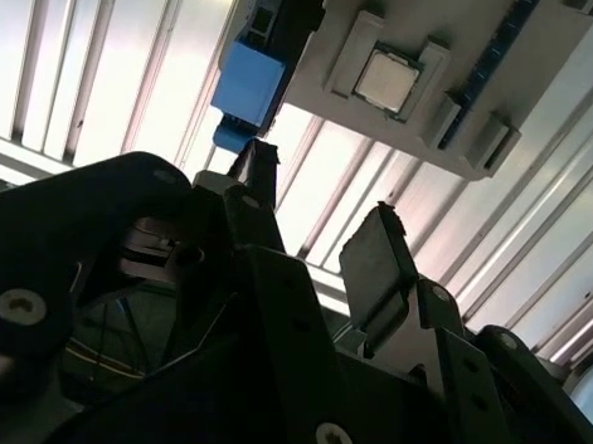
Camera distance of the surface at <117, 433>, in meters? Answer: 0.060
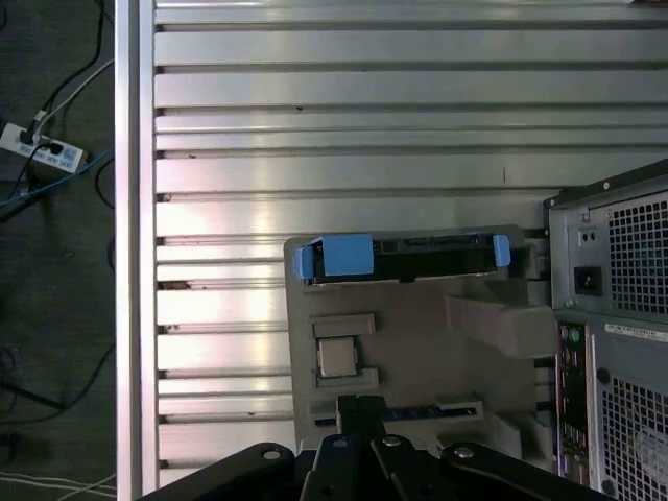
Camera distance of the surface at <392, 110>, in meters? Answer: 0.387
